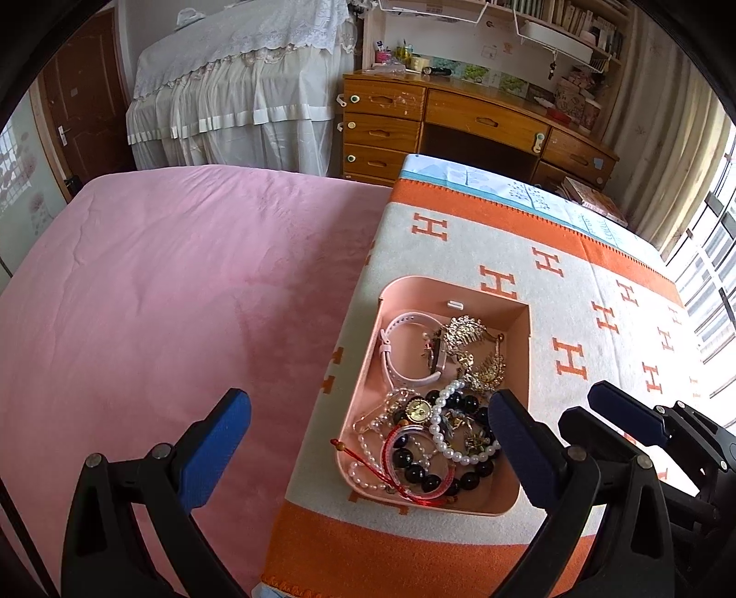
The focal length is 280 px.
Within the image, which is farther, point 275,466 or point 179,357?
point 179,357

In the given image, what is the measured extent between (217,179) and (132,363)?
1.827 ft

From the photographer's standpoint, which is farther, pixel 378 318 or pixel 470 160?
pixel 470 160

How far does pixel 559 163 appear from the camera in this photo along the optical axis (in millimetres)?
827

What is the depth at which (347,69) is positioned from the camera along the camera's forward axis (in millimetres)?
938

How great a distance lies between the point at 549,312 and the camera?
11.04 inches

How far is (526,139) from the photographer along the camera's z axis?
81.9 centimetres

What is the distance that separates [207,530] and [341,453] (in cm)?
27.3

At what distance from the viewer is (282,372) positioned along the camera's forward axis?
36.8 cm

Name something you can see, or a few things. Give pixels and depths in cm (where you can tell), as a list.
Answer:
- white pearl bracelet (453, 442)
- pink bedspread (161, 285): 44.6 cm
- red string bracelet (414, 492)
- pink tray (520, 331): 22.6 cm
- pink watch (405, 354): 24.4 cm

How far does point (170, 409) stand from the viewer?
12.61 inches

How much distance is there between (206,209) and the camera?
0.578 m

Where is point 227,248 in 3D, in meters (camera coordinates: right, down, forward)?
(-0.275, -0.125, 0.502)

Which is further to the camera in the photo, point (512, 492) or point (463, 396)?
point (463, 396)

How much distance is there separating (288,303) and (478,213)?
323 mm

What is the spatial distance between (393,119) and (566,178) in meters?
0.714

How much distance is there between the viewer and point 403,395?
219 mm

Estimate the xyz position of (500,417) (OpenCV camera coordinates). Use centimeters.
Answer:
(5.2, 4.1, 9.6)
